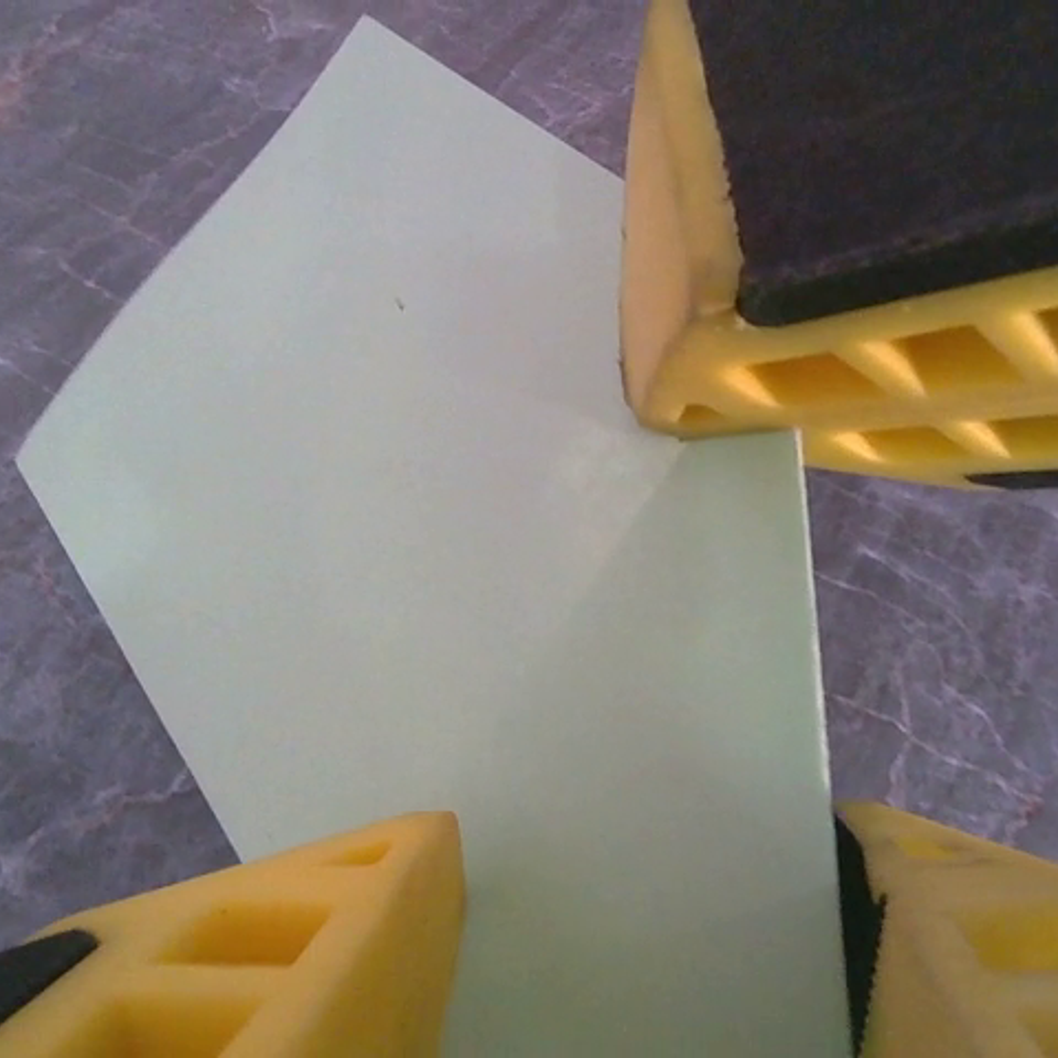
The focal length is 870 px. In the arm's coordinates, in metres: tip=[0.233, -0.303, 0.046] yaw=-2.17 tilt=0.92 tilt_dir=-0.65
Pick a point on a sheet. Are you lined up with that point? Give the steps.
Sheet: at (437, 574)
Going straight down, the gripper lands at: (634, 854)
Gap right in the picture ≈ -0.027 m
Gap up in the picture ≈ 0.038 m
Picture right, in the arm's axes = (cos(yaw), sin(yaw)) = (cos(-2.17), sin(-2.17)) = (-0.564, -0.826)
Picture up, in the arm's axes = (-sin(yaw), cos(yaw)) = (0.826, -0.564)
Move = gap right * picture right + gap up * picture up = -0.027 * (-0.564, -0.826) + 0.038 * (0.826, -0.564) = (0.047, 0.001) m
Target = tip + move = (0.233, -0.303) + (0.047, 0.001) = (0.280, -0.302) m
Distance to move = sqrt(0.047^2 + 0.001^2) = 0.047 m
Lined up (within 0.02 m)? 0.047 >= 0.02, so no
